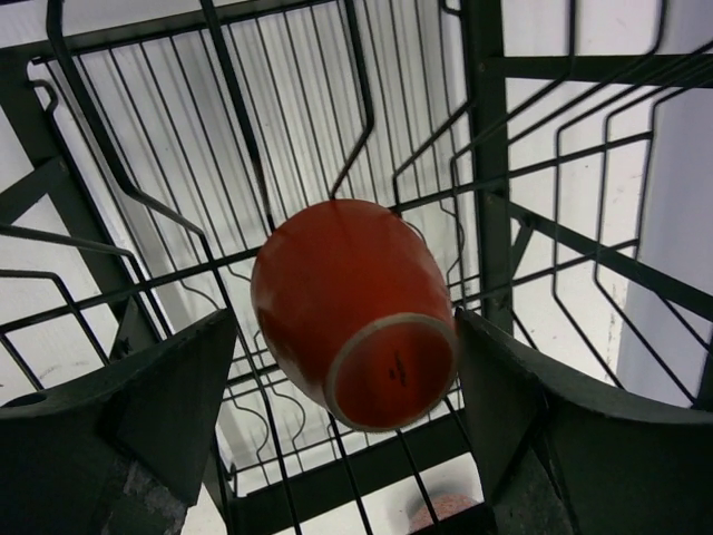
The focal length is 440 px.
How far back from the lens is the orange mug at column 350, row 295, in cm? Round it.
About 11 cm.
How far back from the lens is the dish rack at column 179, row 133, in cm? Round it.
About 28 cm.
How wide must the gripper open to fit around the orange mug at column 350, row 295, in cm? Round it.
About 5 cm across.
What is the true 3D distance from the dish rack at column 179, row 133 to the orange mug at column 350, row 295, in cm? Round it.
Somewhere around 23 cm.
